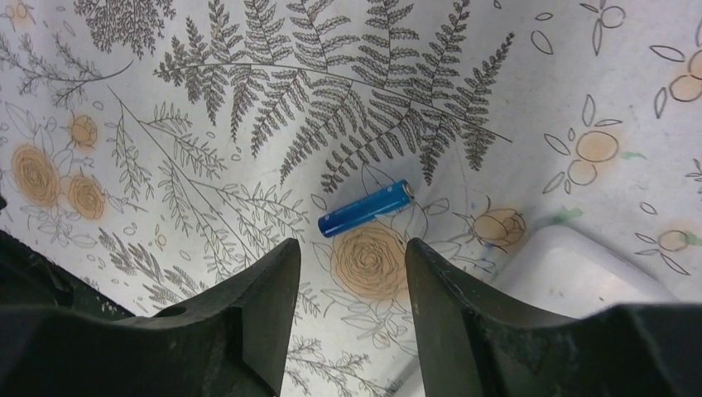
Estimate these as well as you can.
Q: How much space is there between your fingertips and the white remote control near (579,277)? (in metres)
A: About 0.083 metres.
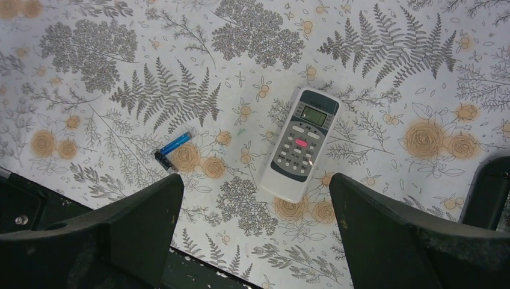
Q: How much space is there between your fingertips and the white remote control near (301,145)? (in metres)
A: About 0.160 metres.
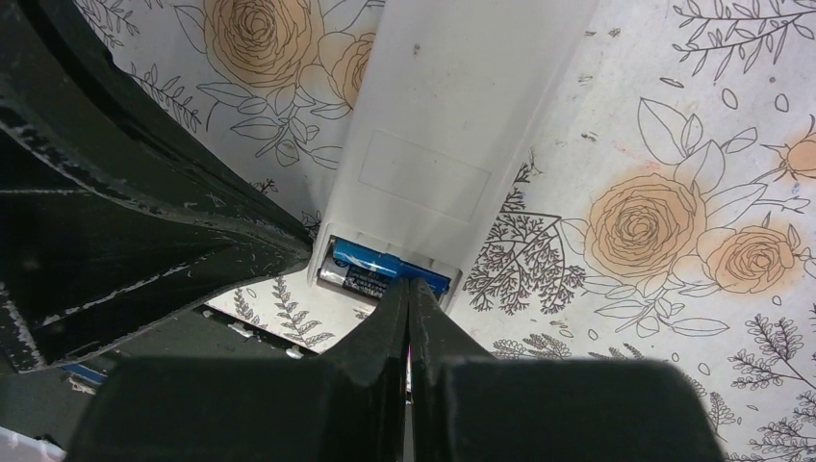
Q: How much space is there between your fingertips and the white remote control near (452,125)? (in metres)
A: About 0.059 metres.
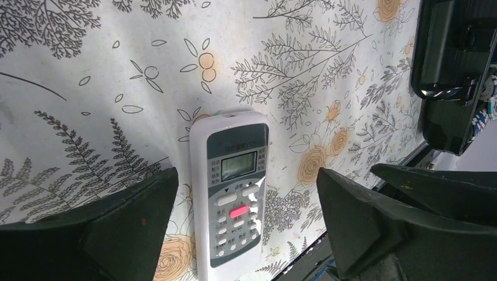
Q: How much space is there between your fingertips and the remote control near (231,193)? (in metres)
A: About 0.022 metres.
